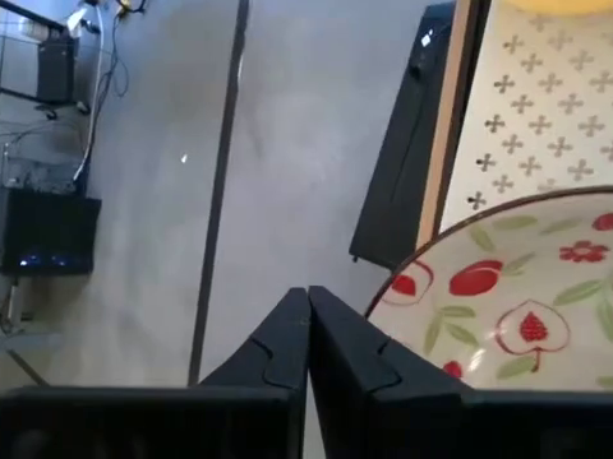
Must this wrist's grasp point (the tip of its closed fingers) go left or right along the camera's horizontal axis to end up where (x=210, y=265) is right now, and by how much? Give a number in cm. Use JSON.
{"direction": "left", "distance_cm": 42.0}

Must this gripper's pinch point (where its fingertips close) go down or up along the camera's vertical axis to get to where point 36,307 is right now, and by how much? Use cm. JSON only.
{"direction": "down", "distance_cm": 56.6}

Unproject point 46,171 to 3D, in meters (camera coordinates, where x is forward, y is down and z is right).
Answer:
(2.645, -0.394, -1.760)

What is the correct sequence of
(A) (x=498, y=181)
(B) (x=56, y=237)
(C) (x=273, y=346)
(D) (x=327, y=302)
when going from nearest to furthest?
1. (C) (x=273, y=346)
2. (D) (x=327, y=302)
3. (A) (x=498, y=181)
4. (B) (x=56, y=237)

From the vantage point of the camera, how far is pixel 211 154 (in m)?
1.83

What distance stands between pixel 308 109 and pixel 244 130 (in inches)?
12.90

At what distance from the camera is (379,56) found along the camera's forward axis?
54.02 inches

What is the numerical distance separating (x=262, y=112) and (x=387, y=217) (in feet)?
3.49

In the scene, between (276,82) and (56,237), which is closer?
(276,82)

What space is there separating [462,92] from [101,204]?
98.74 inches

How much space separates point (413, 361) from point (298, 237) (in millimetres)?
1426

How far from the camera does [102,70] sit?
2571mm

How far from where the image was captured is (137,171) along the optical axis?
2207 mm

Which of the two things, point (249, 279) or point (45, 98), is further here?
point (45, 98)

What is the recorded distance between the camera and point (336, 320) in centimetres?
8.3

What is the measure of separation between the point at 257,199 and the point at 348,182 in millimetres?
412

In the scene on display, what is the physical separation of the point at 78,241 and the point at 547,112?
271.2 centimetres

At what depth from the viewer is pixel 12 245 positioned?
2.24 metres

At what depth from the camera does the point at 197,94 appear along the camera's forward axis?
193.9 cm

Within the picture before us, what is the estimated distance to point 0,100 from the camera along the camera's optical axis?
2669mm

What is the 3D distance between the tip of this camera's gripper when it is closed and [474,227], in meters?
0.06

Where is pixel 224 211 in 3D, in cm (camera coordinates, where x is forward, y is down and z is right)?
(174.3, -7.8, -35.4)

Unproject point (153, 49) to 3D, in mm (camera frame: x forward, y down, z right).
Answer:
(2229, -1003, -849)

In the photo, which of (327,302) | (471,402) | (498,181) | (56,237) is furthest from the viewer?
(56,237)

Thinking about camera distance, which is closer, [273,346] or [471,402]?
[471,402]

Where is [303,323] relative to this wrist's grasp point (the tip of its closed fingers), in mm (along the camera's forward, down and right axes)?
(-29, -2, -1)

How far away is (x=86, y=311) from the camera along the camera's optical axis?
2.40m
